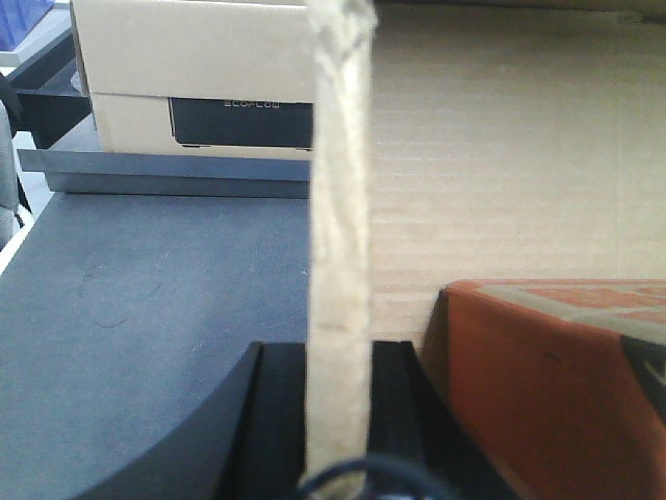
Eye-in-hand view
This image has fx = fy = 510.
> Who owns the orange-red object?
The photo can't tell who owns it.
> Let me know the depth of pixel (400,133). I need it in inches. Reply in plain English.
Somewhere near 9.7 inches.
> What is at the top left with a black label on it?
A cardboard box
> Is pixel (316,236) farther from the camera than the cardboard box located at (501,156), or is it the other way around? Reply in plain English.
Looks like the cardboard box located at (501,156).
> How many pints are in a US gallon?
8 pints
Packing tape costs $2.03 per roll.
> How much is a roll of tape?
$2.03 per roll
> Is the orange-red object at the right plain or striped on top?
Striped
